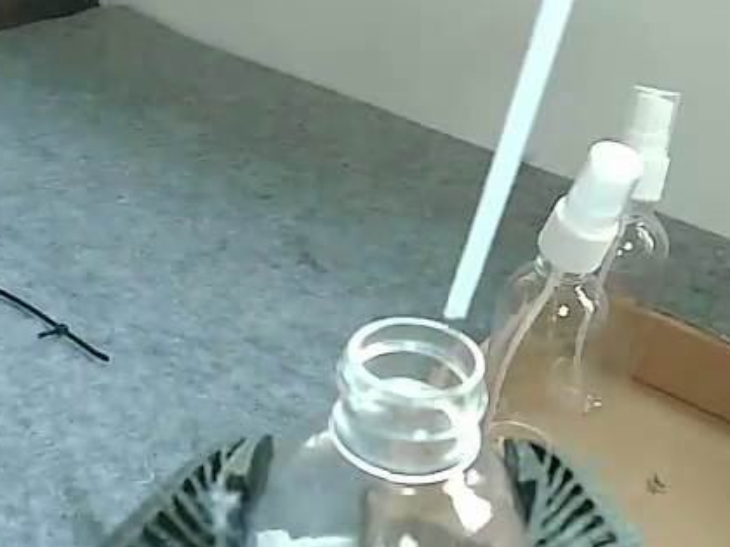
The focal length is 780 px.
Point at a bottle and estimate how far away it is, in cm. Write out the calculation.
Pixel: (553, 309)
Edges: (511, 280), (604, 299)
Apparent span = √((604 − 511)² + (299 − 280)²) = 95 px
True span ≈ 3.4 cm
Distance = focal length × true span ÷ apparent span = 780 × 3.4 ÷ 95 = 27.9 cm
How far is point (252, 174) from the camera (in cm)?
51.1
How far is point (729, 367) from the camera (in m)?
0.35
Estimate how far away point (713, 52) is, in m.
0.45
